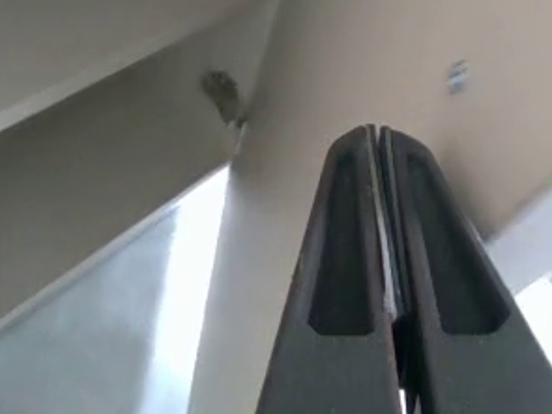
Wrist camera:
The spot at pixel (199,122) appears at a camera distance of 67.5 centimetres.
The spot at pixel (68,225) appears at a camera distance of 60.0 centimetres.
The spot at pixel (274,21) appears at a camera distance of 50.0 centimetres.
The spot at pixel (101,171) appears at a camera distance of 63.3 centimetres.
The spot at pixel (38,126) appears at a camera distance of 63.6 centimetres.
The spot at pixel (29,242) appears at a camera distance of 58.3 centimetres.
